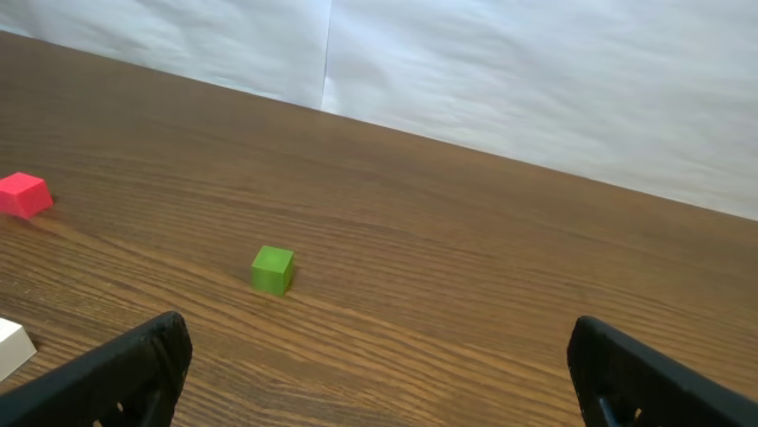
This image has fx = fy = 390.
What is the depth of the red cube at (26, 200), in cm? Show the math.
Physical size: about 3.9 cm
Opposite edges: (26, 174), (26, 218)
Size in pixels = 218 - 174 = 44 px
Depth = focal length * physical size / size in pixels = 390 * 3.9 / 44 = 34.6 cm
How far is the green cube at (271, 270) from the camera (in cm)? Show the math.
Physical size: about 3.6 cm
Opposite edges: (268, 291), (276, 248)
Size in pixels = sqrt((276 - 268)^2 + (291 - 248)^2) = 44 px
Depth = focal length * physical size / size in pixels = 390 * 3.6 / 44 = 31.9 cm
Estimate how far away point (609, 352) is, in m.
0.08
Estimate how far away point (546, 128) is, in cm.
57.9
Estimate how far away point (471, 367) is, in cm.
28.6
